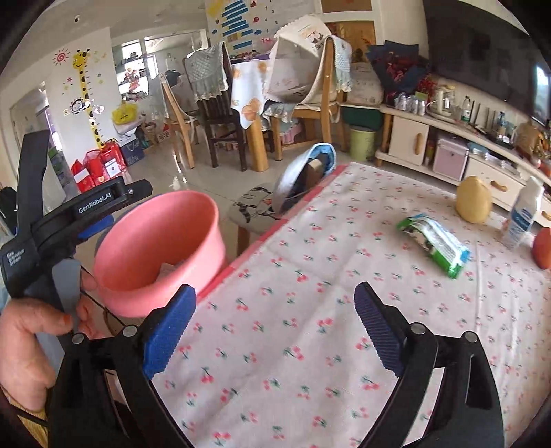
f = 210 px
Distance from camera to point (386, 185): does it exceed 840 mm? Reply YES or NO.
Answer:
NO
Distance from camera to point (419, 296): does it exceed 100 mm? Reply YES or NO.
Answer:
YES
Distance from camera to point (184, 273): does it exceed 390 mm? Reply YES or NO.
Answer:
NO
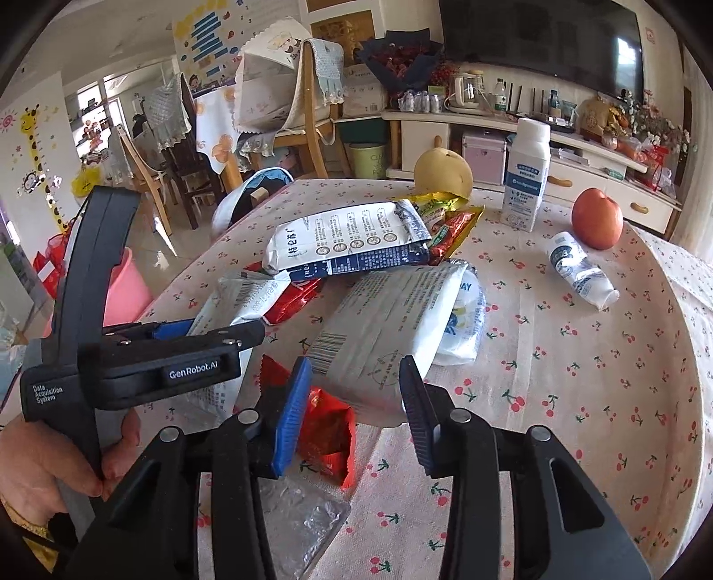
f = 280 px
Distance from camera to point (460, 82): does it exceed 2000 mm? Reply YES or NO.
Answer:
NO
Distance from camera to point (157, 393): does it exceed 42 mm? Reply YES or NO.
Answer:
YES
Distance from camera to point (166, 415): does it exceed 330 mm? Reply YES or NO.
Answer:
NO
